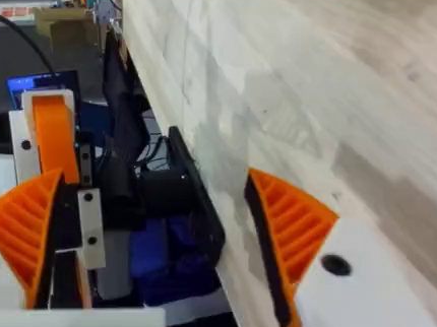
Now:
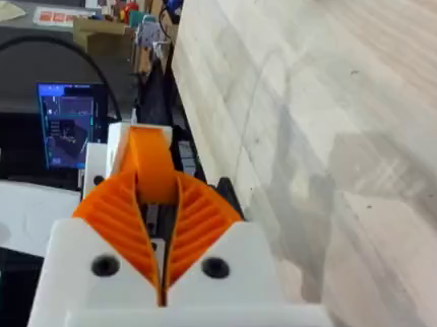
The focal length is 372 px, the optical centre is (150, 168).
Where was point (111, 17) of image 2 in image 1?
[71, 3]
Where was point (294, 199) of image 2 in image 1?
[221, 129]
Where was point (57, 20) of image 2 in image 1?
[19, 15]
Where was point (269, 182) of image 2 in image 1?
[204, 120]
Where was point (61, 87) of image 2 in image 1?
[30, 79]
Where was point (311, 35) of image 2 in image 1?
out of view
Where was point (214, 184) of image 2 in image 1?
[168, 137]
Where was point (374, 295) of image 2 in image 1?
hidden
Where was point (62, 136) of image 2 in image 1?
hidden
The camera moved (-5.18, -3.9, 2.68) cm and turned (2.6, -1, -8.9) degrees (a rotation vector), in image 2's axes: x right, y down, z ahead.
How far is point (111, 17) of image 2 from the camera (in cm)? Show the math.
Same point in image 1: (71, 3)
Lens distortion: small
Without the rotation = (71, 3) rotated by (-2.6, 1, 8.9) degrees = (104, 14)
Parallax in x = 104 - 111 = -7 px, too small to triangulate
Depth ≈ 297.2 cm
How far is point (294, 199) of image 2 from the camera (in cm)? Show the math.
Same point in image 1: (221, 129)
Lens distortion: small
Without the rotation = (221, 129) rotated by (-2.6, 1, 8.9) degrees = (231, 158)
Parallax in x = 231 - 294 = -63 px
Pixels from centre = 231 - 150 = 81 px
Depth = (focal length × move right - pixels from centre × move ahead) / parallax = (372 × (-5.18) - 81 × 2.68) / (-63) = (-1926.96 - 217.08) / (-63) = -2144.04 / (-63) = 34.0 cm
